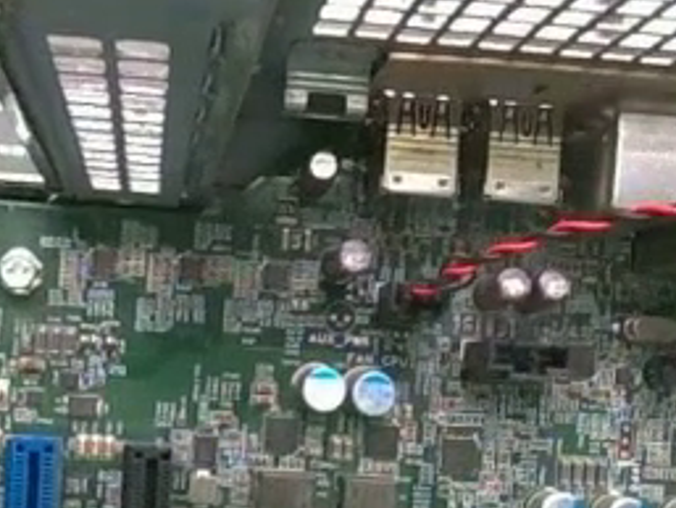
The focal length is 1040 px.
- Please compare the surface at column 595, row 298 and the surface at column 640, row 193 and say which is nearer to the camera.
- the surface at column 640, row 193
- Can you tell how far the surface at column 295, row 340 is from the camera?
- approx. 192 millimetres
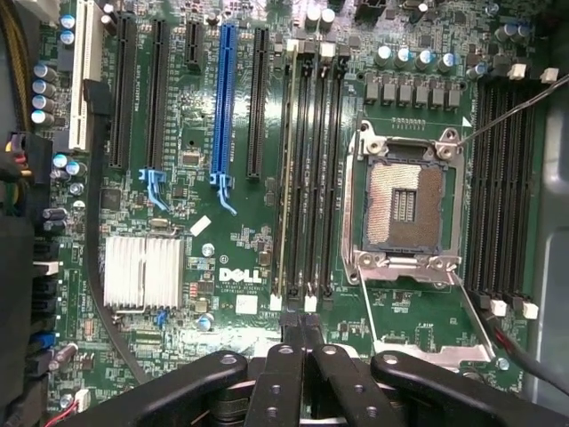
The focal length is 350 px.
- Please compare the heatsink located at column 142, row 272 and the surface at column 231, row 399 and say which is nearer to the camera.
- the surface at column 231, row 399
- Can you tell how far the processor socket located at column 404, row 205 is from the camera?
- approx. 221 millimetres
